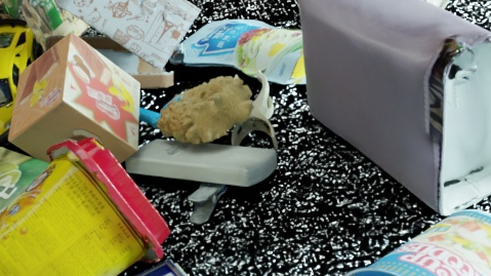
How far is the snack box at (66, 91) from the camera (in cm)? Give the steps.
Edge pixels: (13, 106), (140, 106)
True size ≈ 11.8 cm
Size in pixels = 140 - 13 = 127 px
Focal length ≈ 940 px
Distance = focal length * true size / size in pixels = 940 * 11.8 / 127 = 87.3 cm
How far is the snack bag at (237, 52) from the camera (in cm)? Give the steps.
Edge pixels: (179, 45), (305, 68)
True size ≈ 13.8 cm
Size in pixels = sqrt((305 - 179)^2 + (68 - 45)^2) = 128 px
Distance = focal length * true size / size in pixels = 940 * 13.8 / 128 = 101.3 cm
